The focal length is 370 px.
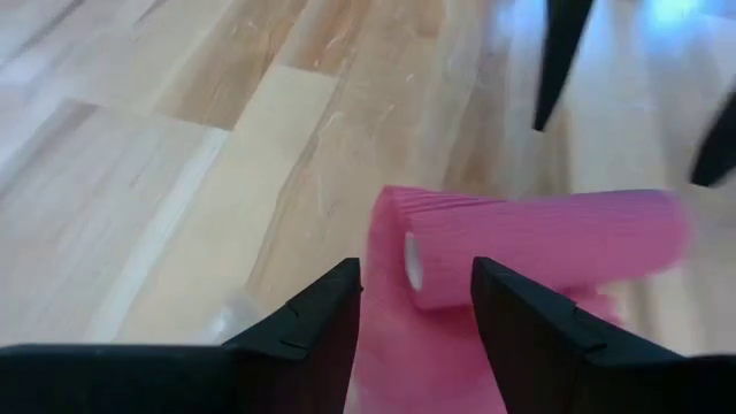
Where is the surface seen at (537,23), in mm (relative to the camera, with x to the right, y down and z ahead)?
(117, -132, 259)

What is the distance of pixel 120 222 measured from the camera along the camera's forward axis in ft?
0.530

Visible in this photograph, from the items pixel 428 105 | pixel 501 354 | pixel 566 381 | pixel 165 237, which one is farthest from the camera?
pixel 428 105

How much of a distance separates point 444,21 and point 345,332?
0.778 ft

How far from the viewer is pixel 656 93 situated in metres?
0.232

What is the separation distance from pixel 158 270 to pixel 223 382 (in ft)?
0.454

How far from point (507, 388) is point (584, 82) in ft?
0.723

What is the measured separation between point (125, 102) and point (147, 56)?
0.037 m

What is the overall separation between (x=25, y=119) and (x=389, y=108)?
0.608 feet

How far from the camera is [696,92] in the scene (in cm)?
23.5

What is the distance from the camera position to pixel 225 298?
149 millimetres

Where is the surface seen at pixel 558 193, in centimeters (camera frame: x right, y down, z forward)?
(9.5, -0.9, 18.7)

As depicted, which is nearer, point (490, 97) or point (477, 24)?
point (490, 97)

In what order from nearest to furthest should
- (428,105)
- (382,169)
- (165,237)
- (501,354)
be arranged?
(501,354)
(165,237)
(382,169)
(428,105)

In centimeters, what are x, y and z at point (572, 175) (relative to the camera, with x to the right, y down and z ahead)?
(10.6, -1.9, 19.4)

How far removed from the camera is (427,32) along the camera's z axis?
24.4cm

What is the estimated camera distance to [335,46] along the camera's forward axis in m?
0.230

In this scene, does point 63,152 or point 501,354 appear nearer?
point 501,354

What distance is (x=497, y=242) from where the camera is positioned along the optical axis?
5.64 inches

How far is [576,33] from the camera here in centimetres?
12.0

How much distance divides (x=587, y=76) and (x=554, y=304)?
0.719ft

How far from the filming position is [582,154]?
0.661 ft

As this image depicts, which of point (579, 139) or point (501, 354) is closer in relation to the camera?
point (501, 354)
